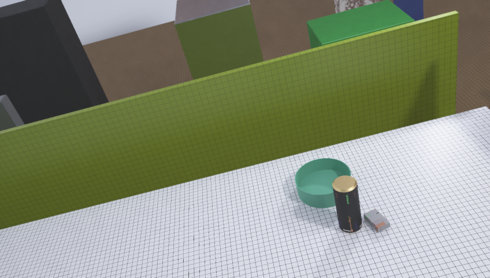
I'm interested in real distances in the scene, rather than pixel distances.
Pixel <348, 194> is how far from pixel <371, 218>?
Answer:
12 cm
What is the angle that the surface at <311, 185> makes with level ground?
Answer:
0°
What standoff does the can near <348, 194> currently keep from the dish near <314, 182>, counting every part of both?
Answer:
5 cm
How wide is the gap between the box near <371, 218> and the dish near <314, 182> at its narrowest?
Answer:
8 cm
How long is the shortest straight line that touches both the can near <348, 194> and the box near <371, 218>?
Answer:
1 cm
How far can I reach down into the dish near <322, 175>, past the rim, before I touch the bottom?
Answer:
4 cm
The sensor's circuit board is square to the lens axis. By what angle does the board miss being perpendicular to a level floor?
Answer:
34°
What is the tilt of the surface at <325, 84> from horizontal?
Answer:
90°
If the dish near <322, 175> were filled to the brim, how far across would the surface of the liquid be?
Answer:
14 cm
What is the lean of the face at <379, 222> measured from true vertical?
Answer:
90°
